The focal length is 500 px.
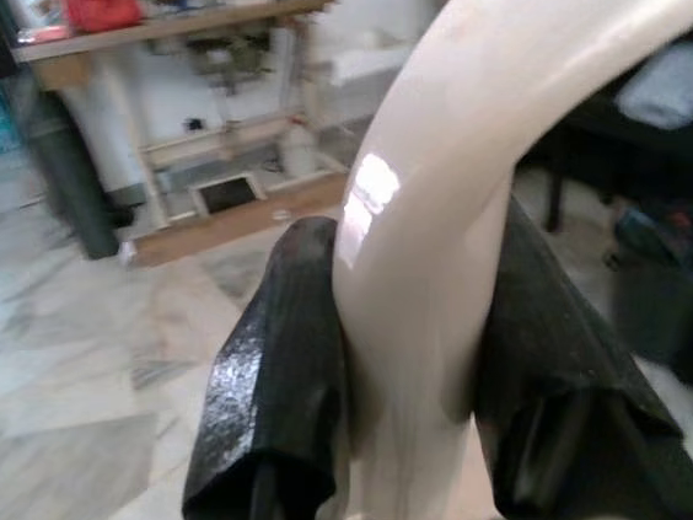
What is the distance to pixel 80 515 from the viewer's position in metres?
0.92

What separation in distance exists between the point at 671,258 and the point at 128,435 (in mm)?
1122

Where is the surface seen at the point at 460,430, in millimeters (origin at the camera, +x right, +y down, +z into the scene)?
(18, 27, 79)

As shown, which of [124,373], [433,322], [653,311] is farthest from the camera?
[124,373]

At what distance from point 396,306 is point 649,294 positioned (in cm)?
104.9

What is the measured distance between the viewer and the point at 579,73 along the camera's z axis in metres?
0.08

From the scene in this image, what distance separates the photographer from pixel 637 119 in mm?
1036

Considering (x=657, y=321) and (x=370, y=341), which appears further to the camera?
(x=657, y=321)

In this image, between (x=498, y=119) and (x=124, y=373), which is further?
(x=124, y=373)

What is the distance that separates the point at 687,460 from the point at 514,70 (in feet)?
0.22

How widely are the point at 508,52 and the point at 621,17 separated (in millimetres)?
16

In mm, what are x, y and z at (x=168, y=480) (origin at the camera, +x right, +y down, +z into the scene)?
(-338, 419, 950)

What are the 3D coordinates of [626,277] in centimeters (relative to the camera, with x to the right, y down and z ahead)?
(55.2, 3.3, 97.0)

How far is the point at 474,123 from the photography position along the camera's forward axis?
77 mm

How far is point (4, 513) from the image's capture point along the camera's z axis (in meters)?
0.94

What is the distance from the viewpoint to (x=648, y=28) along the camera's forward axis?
7.2cm

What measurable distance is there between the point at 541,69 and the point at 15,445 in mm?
1296

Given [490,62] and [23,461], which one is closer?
[490,62]

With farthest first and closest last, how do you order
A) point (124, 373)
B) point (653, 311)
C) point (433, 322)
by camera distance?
point (124, 373)
point (653, 311)
point (433, 322)

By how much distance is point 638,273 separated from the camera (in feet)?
3.08

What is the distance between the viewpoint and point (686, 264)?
0.88 metres

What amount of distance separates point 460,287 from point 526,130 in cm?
3.4

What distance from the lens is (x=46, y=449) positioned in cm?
103.7
